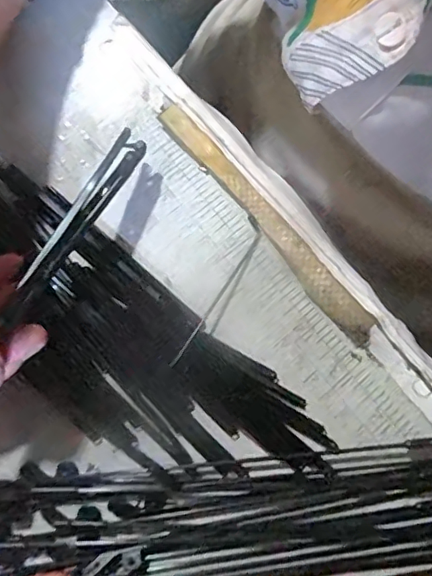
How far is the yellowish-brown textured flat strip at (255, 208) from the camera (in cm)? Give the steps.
Endpoints: (164, 109), (368, 338)
Real size: about 14.5 cm
Size in pixels = sqrt((368 - 164)^2 + (338 - 109)^2) = 307 px
Focal length: about 530 px
Distance from the camera = focal length * real size / size in pixels = 530 * 14.5 / 307 = 25.0 cm
